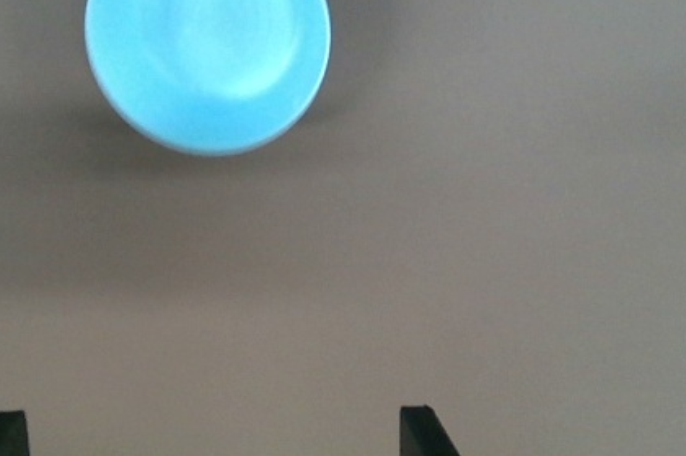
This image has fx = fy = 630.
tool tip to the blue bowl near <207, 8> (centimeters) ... 24.2
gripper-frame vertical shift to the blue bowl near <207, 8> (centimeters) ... up 13.7
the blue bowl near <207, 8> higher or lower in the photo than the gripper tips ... higher
